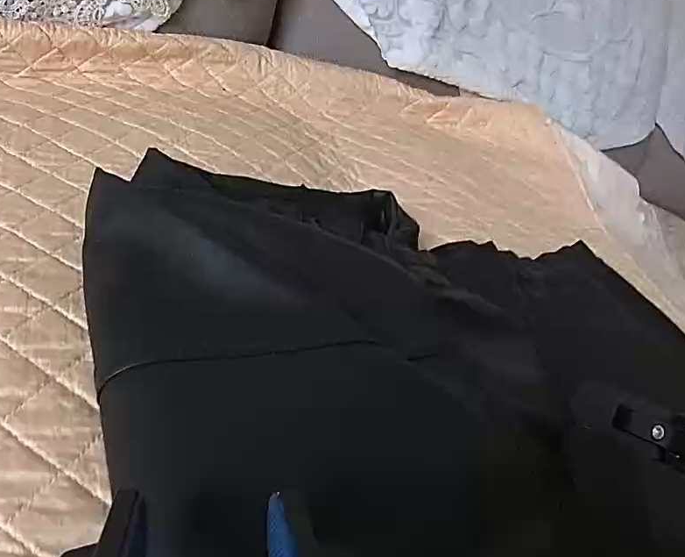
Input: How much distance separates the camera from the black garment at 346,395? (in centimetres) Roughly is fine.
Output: ~18 cm
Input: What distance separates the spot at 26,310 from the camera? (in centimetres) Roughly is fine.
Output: ~20 cm
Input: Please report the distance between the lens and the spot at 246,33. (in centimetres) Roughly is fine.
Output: ~51 cm
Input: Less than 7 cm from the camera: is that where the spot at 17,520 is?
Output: no
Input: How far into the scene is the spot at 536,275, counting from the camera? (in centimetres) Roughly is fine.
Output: ~37 cm
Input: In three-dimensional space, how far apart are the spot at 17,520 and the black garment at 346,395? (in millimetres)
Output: ~115 mm
